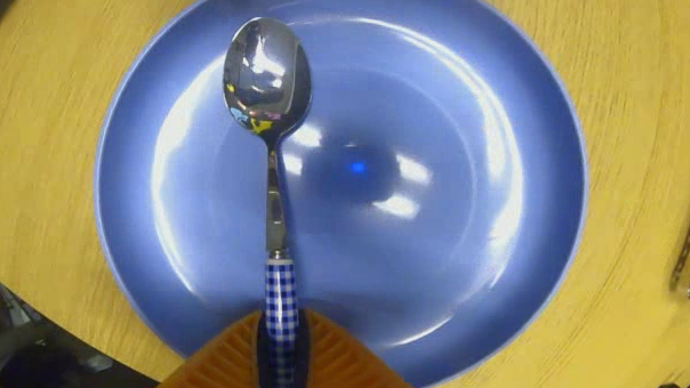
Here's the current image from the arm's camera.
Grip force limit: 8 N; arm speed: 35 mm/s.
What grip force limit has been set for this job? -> 8 N
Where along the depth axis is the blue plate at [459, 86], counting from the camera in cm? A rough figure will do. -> 16
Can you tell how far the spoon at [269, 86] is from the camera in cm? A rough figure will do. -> 14
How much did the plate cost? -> The photo can't tell me what the plate cost.
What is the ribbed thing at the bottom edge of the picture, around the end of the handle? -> An orange gripper
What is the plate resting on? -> A wooden-looking table
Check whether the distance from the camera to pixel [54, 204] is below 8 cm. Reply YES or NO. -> NO.
